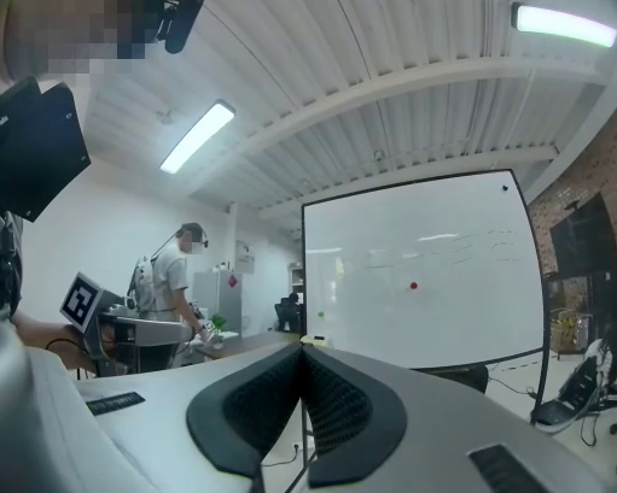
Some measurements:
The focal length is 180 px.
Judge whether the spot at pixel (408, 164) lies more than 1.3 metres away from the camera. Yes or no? yes
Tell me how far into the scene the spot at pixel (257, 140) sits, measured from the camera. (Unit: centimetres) about 195.4 centimetres
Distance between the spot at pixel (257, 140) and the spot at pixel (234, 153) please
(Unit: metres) about 0.414 metres
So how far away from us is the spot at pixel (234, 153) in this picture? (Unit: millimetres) about 2146 millimetres
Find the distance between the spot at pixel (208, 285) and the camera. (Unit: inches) about 98.6 inches
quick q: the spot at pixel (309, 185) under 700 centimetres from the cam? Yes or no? yes
